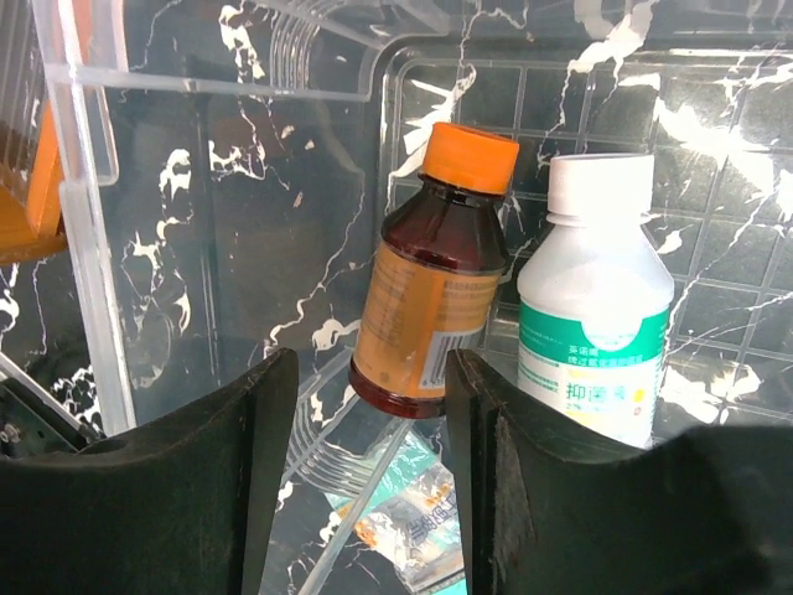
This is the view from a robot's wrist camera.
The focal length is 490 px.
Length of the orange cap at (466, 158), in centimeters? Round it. 3 cm.
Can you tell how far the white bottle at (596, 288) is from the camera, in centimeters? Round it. 14 cm.
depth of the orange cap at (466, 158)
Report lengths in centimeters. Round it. 14 cm.
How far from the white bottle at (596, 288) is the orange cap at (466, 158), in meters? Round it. 0.05 m.
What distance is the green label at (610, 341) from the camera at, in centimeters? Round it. 14 cm.
